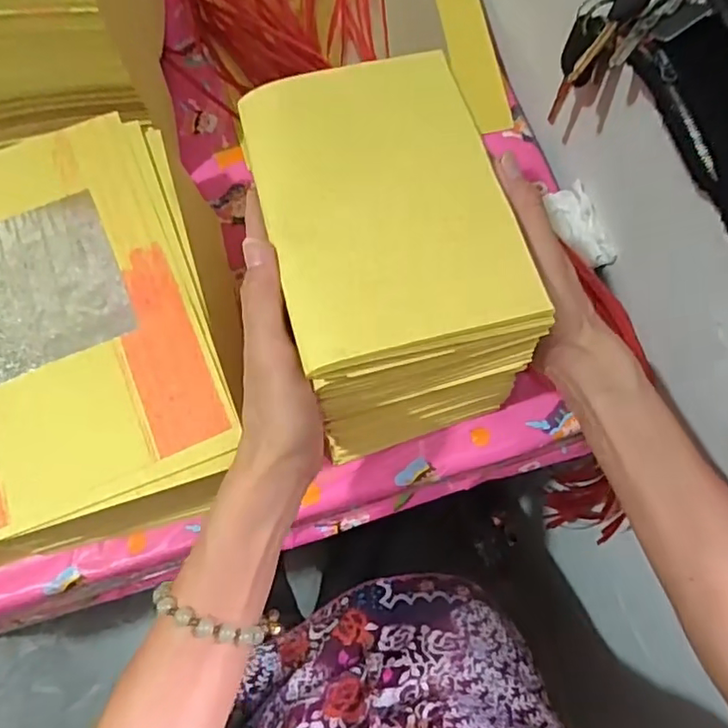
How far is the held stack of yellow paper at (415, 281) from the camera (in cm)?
35.7
